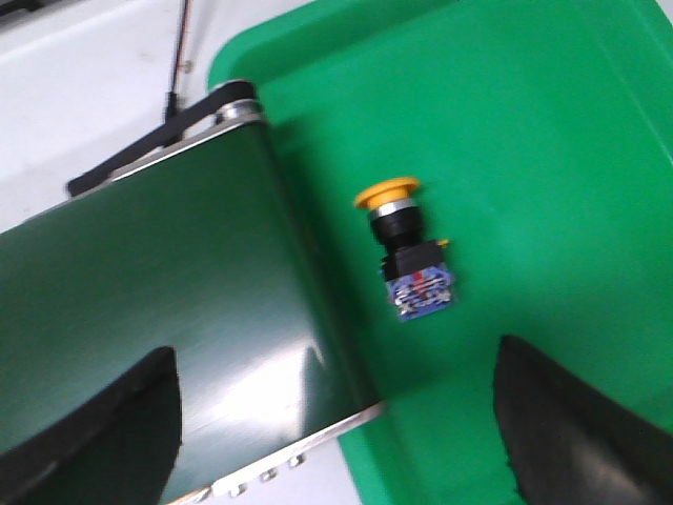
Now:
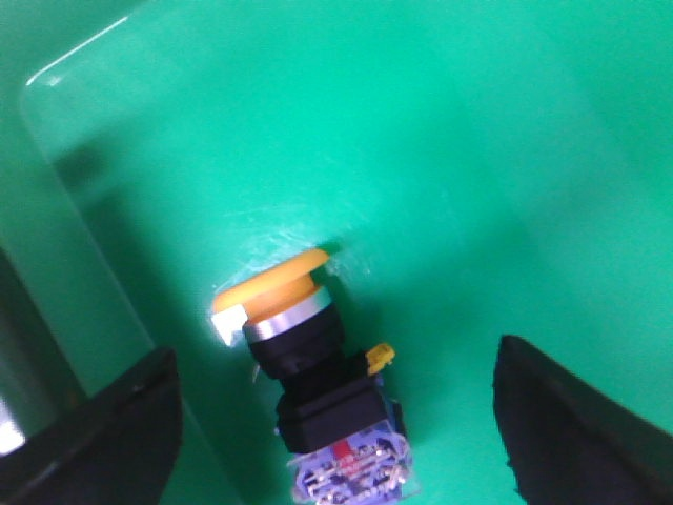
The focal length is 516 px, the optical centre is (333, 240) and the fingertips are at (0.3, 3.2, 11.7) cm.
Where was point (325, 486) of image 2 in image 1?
[405, 295]
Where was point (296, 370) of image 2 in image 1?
[394, 234]
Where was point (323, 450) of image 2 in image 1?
[406, 276]
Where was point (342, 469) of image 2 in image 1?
[415, 287]
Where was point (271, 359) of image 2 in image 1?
[382, 227]
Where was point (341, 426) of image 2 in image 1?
[417, 262]
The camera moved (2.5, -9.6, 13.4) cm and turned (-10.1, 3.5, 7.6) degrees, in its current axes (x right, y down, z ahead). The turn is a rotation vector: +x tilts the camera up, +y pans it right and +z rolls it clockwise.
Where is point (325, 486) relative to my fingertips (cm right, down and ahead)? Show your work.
Match in image 1: (405, 295)
Lens distortion: small
Without the rotation = (405, 295) rotated by (10.1, -3.5, -7.6) degrees = (374, 196)
Shift in y = 196 - 486 = -290 px
Pixels from centre = 196 - 240 = -44 px
Depth = (focal length * move down - pixels from centre * move ahead) / shift = (516 * (-9.6) - (-44) * 13.4) / (-290) = (-4953.6 - (-589.6)) / (-290) = -4364 / (-290) = 15.0 cm
Right of the camera = (x - centre x) * depth / focal length = (325 - 333) * 15.0 / 516 = -0.2 cm
Down from the camera = (y - centre y) * depth / focal length = (486 - 240) * 15.0 / 516 = 7.2 cm
Offset = (right, down, depth) - fingertips = (-0.2, 7.2, 15.0) - (0.3, 3.2, 11.7) = (-0.5, 4.0, 3.3) cm
Between the fingers? no
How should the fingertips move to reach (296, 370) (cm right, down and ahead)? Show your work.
Match in image 1: (394, 234)
Lens distortion: small
Without the rotation = (394, 234) rotated by (10.1, -3.5, -7.6) degrees = (356, 136)
Shift in y = 136 - 370 = -234 px
Pixels from centre = 136 - 240 = -104 px
Depth = (focal length * move down - pixels from centre * move ahead) / shift = (516 * (-9.6) - (-104) * 13.4) / (-234) = (-4953.6 - (-1393.6)) / (-234) = -3560 / (-234) = 15.2 cm
Right of the camera = (x - centre x) * depth / focal length = (296 - 333) * 15.2 / 516 = -1.1 cm
Down from the camera = (y - centre y) * depth / focal length = (370 - 240) * 15.2 / 516 = 3.8 cm
Offset = (right, down, depth) - fingertips = (-1.1, 3.8, 15.2) - (0.3, 3.2, 11.7) = (-1.4, 0.6, 3.5) cm
Between the fingers? no
